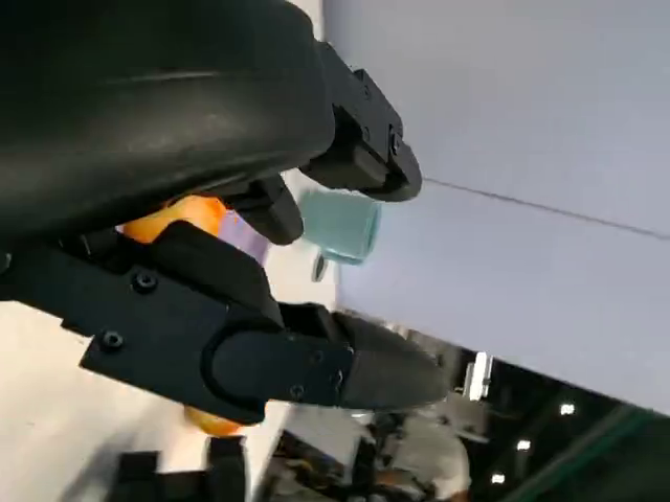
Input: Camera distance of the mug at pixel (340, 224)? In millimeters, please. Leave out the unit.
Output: 500
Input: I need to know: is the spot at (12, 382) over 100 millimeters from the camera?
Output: yes
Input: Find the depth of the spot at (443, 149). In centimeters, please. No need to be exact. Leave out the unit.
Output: 53
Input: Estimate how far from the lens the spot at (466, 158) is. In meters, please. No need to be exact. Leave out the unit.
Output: 0.52
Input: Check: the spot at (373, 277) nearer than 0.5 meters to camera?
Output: no
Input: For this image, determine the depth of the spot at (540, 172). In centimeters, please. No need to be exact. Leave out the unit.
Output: 49
